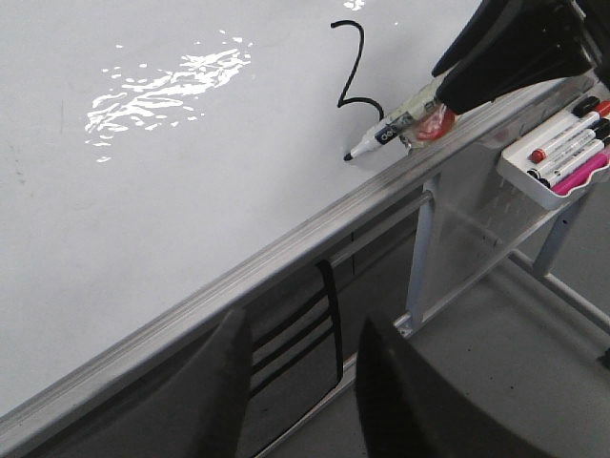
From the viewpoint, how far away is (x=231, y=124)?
287 mm

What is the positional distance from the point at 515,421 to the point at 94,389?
0.964 m

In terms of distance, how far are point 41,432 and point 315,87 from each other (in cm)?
25.7

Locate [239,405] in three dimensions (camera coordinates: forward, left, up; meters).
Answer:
(0.091, 0.013, -0.038)

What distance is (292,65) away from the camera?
298 mm

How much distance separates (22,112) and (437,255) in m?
0.473

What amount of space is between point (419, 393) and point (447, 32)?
32.5cm

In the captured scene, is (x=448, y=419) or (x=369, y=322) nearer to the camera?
(x=448, y=419)

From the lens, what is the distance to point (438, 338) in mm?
1121

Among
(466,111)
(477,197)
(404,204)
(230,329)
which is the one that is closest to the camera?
(230,329)

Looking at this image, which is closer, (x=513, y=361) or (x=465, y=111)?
(x=465, y=111)

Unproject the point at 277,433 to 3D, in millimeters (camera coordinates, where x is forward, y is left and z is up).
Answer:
(599, 35, -282)

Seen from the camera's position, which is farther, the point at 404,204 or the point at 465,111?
the point at 404,204

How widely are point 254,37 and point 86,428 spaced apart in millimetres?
299

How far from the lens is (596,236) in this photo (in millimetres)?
1252

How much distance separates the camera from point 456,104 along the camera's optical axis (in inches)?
10.50

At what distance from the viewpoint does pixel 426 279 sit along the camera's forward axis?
0.603 m

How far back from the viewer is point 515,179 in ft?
1.718

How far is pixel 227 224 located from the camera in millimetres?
294

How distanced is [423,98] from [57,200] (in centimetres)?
21.3

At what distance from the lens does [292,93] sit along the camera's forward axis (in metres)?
0.301

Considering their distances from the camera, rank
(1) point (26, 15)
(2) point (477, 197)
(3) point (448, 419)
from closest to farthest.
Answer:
(3) point (448, 419), (1) point (26, 15), (2) point (477, 197)

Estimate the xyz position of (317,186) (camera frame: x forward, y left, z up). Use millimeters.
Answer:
(318, -8, 16)
